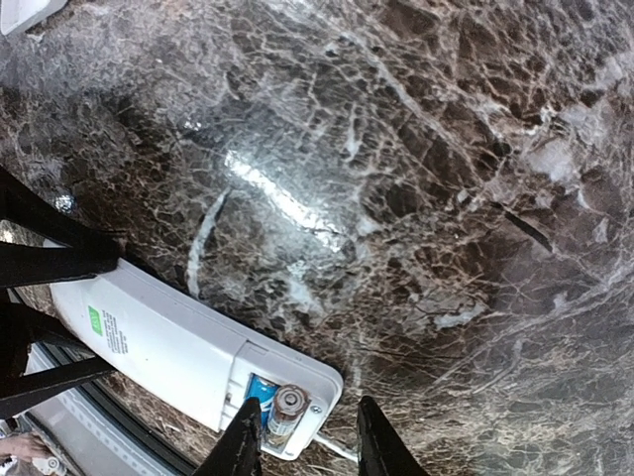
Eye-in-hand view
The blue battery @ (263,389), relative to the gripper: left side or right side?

left

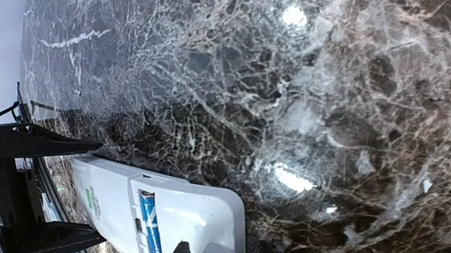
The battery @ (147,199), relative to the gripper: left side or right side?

left

